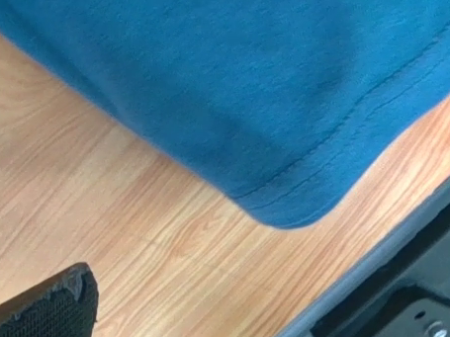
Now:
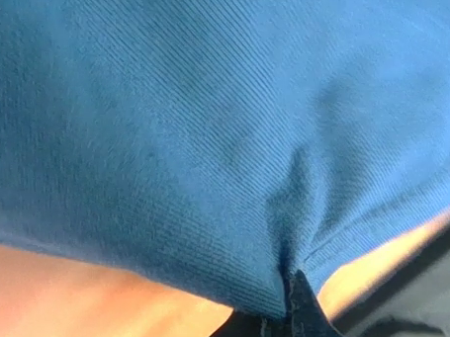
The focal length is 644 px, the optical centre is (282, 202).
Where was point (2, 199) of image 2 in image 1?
[53, 36]
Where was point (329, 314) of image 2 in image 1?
[351, 266]
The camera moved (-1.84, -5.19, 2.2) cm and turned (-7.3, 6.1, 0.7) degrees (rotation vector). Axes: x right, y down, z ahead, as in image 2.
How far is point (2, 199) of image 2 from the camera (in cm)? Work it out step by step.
Same point in image 1: (53, 36)
Lens distortion: small
Without the rotation = (53, 36) rotated by (7.3, -6.1, -0.7) degrees = (-43, -62)
Shift in y = -62 - 199 = -261 px
Pixels from centre = -62 - 202 = -264 px
Depth = (focal length · move down - pixels from centre · move ahead) / shift = (644 · (-5.19) - (-264) · 2.2) / (-261) = (-3342.36 - (-580.8)) / (-261) = -2761.56 / (-261) = 10.6 cm
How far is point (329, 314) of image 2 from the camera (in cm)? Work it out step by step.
Same point in image 1: (351, 266)
Lens distortion: small
Without the rotation = (351, 266) rotated by (7.3, -6.1, -0.7) degrees = (282, 183)
Shift in y = 183 - 314 = -131 px
Pixels from centre = 183 - 202 = -19 px
Depth = (focal length · move down - pixels from centre · move ahead) / shift = (644 · (-5.19) - (-19) · 2.2) / (-131) = (-3342.36 - (-41.8)) / (-131) = -3300.56 / (-131) = 25.2 cm
